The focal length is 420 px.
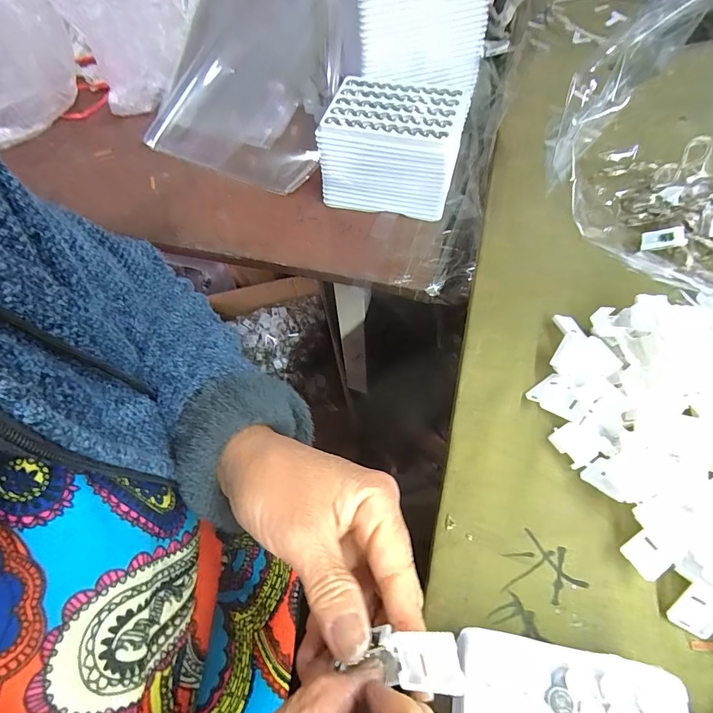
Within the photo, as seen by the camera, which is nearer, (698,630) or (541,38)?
(698,630)

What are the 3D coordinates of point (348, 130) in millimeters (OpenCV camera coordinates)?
(-7, -206, 383)

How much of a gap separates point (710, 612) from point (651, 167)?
34.3 cm

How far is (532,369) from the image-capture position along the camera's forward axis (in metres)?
0.302

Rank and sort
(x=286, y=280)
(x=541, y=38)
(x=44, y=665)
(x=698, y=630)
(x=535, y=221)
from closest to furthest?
(x=44, y=665) < (x=698, y=630) < (x=535, y=221) < (x=541, y=38) < (x=286, y=280)

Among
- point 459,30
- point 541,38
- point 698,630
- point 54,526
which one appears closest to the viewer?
point 54,526

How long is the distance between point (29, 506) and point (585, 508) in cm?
29.7

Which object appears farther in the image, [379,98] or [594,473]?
[379,98]

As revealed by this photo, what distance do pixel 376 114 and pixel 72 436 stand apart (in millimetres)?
361

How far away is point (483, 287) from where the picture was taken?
342 millimetres

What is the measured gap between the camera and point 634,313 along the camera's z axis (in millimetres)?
288

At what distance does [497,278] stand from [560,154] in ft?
0.362

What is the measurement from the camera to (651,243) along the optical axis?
0.333 meters

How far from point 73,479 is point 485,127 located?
0.486 m

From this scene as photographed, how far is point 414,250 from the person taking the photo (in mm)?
413

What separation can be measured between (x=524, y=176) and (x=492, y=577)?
1.138ft

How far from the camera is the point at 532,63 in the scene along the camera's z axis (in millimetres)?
471

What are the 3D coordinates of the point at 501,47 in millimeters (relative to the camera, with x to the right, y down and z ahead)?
(174, -372, 505)

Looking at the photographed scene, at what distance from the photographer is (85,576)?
0.643 ft

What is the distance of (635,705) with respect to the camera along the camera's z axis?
18.5 cm

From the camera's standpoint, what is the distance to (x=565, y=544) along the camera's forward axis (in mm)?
248

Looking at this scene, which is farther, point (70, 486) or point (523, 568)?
point (523, 568)

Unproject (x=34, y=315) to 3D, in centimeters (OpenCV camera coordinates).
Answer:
(-15.4, -1.9, 20.1)
